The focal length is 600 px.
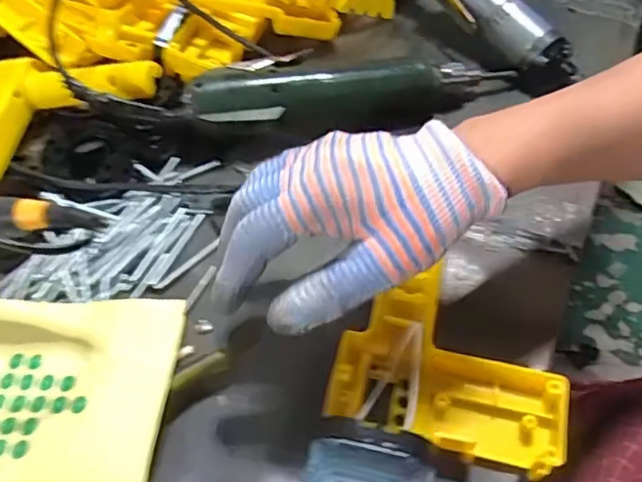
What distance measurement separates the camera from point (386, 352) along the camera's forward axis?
339 mm

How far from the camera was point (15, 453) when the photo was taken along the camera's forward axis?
0.316m

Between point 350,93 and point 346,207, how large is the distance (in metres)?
0.205

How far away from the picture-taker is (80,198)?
1.386 feet

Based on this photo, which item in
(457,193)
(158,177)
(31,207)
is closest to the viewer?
(457,193)

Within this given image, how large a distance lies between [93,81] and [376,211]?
27.8 centimetres

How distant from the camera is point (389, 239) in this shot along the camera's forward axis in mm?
261

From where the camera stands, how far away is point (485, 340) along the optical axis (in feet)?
1.154

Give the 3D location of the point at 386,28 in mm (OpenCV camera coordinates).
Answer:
(60, -194, 532)

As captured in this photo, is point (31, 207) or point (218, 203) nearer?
point (31, 207)

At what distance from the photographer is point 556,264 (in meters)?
0.380

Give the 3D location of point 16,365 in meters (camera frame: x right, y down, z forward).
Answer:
(-0.173, 0.070, 0.347)

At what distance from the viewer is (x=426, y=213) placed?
26.0 centimetres

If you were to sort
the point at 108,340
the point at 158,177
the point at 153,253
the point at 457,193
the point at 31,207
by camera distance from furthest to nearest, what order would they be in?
1. the point at 158,177
2. the point at 153,253
3. the point at 108,340
4. the point at 31,207
5. the point at 457,193

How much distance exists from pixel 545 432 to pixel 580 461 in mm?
139

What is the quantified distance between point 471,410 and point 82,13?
436 mm

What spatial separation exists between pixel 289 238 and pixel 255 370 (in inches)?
4.47

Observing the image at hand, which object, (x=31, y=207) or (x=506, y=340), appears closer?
(x=31, y=207)

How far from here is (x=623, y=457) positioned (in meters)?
0.396

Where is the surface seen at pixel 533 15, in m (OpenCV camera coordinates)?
(0.169, -0.179, 0.461)

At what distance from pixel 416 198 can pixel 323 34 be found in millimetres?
305

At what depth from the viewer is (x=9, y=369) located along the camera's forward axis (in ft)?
1.134

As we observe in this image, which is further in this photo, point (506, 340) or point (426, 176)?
point (506, 340)
